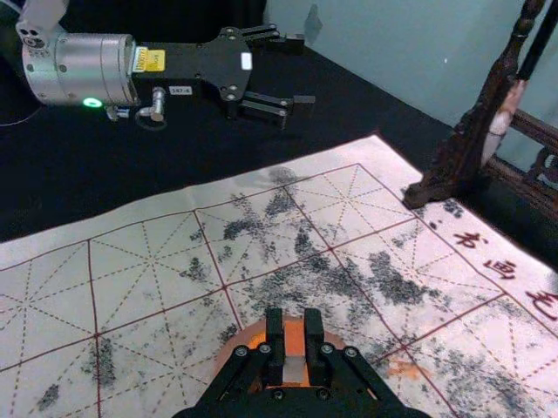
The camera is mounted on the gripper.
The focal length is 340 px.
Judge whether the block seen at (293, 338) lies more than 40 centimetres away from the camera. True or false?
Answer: False
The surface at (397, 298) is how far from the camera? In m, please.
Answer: That's 0.265 metres.
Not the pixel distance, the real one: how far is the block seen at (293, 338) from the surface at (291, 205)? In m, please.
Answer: Close to 0.202 metres.
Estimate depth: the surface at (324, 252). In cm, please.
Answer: I'd estimate 30.0 centimetres.
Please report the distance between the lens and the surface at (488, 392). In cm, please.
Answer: Around 21.2 centimetres.
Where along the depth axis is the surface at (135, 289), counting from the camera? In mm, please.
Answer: About 276 millimetres.
